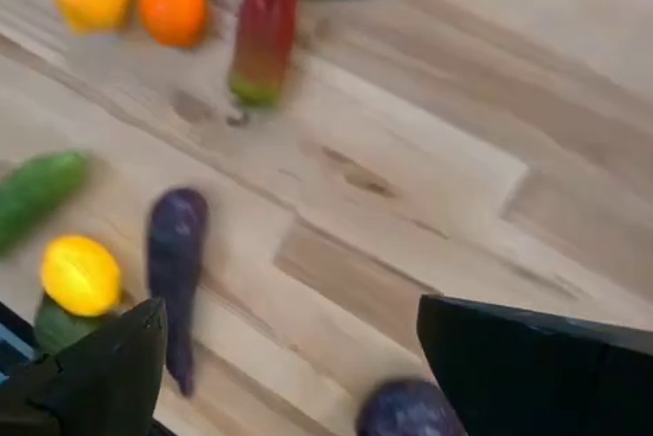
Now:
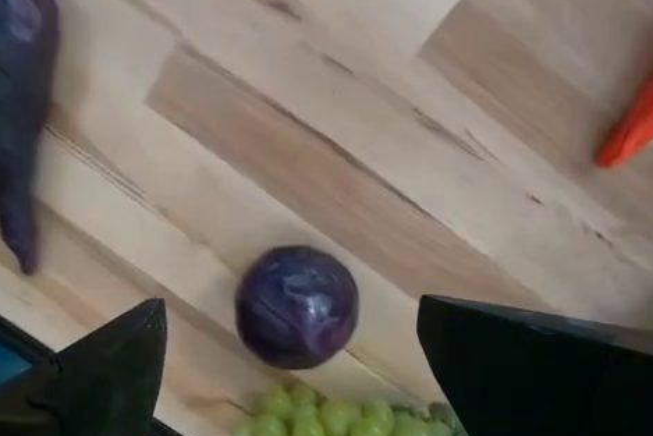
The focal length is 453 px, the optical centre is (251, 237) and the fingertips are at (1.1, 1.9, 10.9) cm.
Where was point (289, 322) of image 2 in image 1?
out of view
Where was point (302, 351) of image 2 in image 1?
out of view
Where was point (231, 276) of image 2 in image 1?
[352, 400]
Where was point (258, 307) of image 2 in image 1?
out of view
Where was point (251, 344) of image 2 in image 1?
out of view
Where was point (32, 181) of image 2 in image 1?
[190, 326]
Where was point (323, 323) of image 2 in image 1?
out of view
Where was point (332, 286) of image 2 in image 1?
[440, 419]
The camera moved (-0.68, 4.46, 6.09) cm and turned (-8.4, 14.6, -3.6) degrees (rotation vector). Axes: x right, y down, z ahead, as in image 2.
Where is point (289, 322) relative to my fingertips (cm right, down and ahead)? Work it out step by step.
Same point in image 1: out of view, so can't triangulate
Depth by eye: about 22.0 cm
Right of the camera = (x - centre x) * depth / focal length = (289 - 251) * 22.0 / 453 = 1.8 cm
Down from the camera = (y - centre y) * depth / focal length = (322 - 237) * 22.0 / 453 = 4.1 cm
Offset = (right, down, depth) - fingertips = (1.8, 4.1, 22.0) - (1.1, 1.9, 10.9) = (0.7, 2.2, 11.1) cm
Between the fingers? no
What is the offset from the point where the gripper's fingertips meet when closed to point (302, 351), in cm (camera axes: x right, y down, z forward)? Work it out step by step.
Same point in image 1: out of view, so can't triangulate
Depth by eye: about 22.3 cm
Right of the camera = (x - centre x) * depth / focal length = (302 - 251) * 22.3 / 453 = 2.5 cm
Down from the camera = (y - centre y) * depth / focal length = (351 - 237) * 22.3 / 453 = 5.6 cm
Offset = (right, down, depth) - fingertips = (2.5, 5.6, 22.3) - (1.1, 1.9, 10.9) = (1.4, 3.7, 11.4) cm
Between the fingers? no
